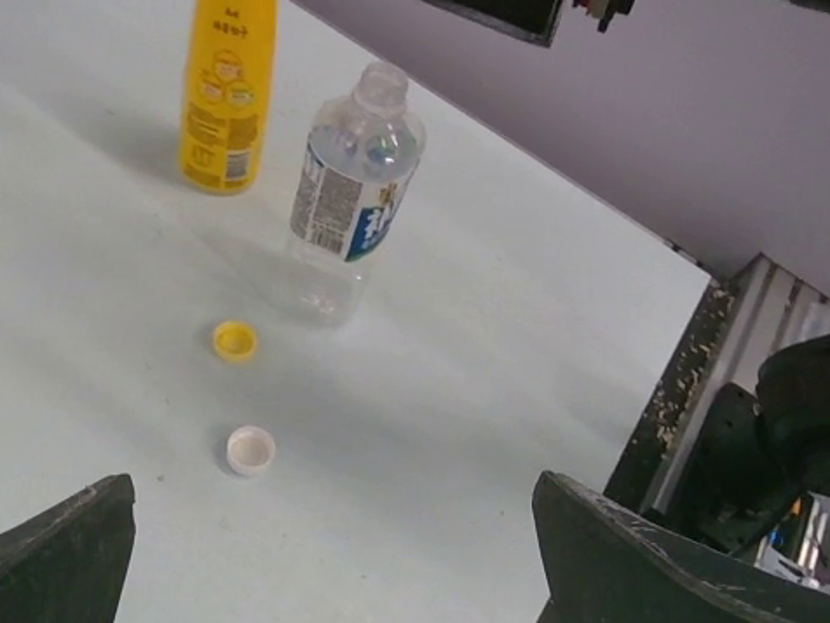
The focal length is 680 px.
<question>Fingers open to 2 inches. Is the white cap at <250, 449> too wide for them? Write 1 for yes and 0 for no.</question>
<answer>0</answer>
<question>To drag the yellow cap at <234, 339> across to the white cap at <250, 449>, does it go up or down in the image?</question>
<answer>down</answer>
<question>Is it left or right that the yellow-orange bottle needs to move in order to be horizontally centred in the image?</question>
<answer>right</answer>
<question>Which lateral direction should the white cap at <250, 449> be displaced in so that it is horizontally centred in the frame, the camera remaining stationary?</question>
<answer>right</answer>
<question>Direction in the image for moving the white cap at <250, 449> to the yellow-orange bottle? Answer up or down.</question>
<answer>up</answer>
